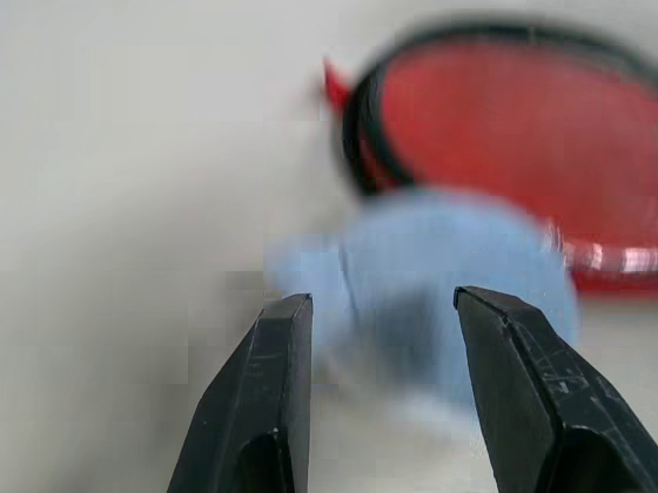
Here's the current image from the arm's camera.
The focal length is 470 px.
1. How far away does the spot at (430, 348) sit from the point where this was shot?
11.6 centimeters
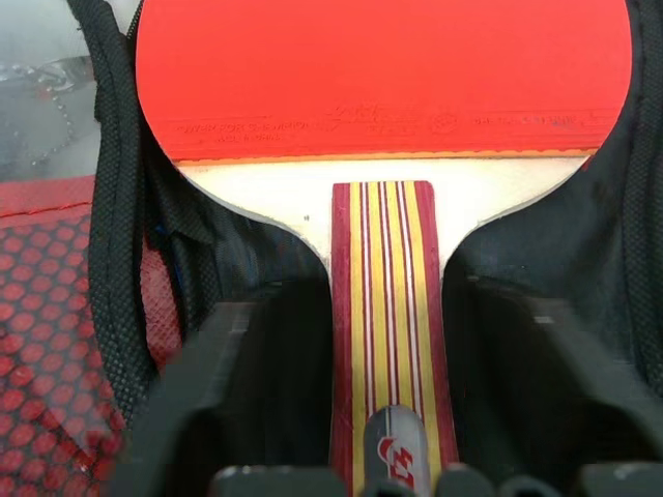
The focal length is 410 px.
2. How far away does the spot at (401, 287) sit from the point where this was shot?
9.3 centimeters
